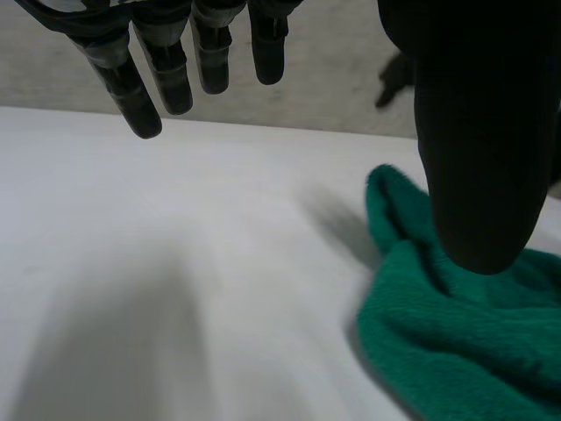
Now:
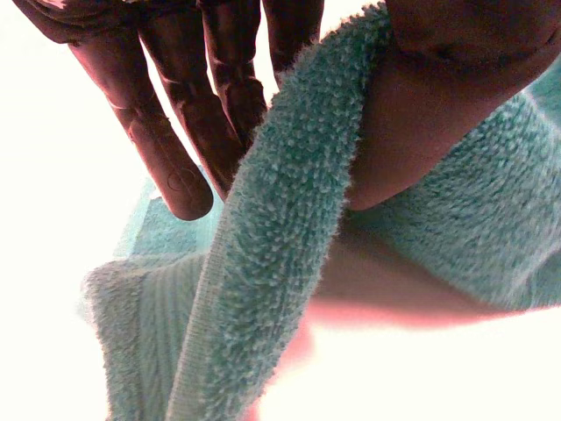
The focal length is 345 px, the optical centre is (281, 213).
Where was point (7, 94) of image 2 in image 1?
out of view
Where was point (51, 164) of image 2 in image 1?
out of view
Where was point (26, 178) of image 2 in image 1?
out of view
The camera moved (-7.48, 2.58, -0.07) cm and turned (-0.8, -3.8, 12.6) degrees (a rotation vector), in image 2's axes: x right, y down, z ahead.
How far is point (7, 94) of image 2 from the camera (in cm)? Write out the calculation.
Same point in image 1: out of view, so can't triangulate
Estimated depth ≈ 57.7 cm
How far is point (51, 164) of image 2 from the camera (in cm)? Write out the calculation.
Same point in image 1: out of view, so can't triangulate
Estimated depth ≈ 57.5 cm
